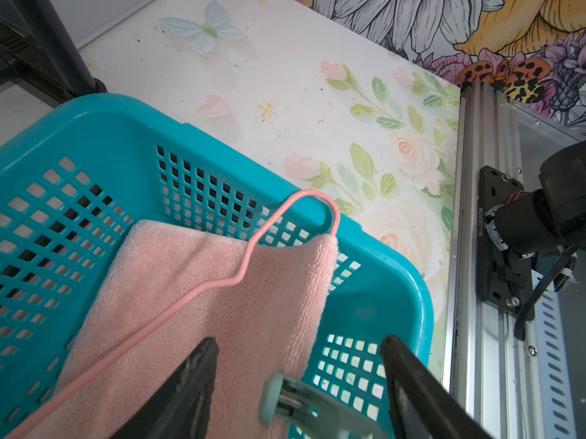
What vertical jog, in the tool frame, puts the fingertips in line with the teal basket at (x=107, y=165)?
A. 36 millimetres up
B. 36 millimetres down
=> A
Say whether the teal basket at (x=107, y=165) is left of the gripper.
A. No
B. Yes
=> B
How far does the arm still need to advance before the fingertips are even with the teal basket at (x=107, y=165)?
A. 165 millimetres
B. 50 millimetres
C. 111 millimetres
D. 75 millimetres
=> C
